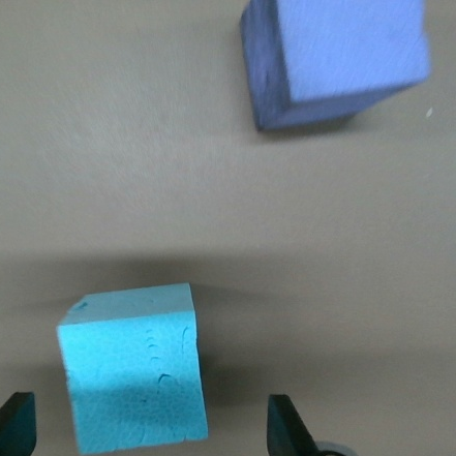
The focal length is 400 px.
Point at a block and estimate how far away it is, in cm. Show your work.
Pixel: (127, 341)
Edges: (67, 377), (197, 360)
Size in pixels = sqrt((197 - 67)**2 + (377 - 360)**2) = 131 px
Actual size ~ 5.6 cm
Depth = focal length * actual size / size in pixels = 400 * 5.6 / 131 = 17.1 cm
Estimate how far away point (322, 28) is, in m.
0.160
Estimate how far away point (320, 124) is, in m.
0.223
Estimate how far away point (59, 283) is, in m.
0.226
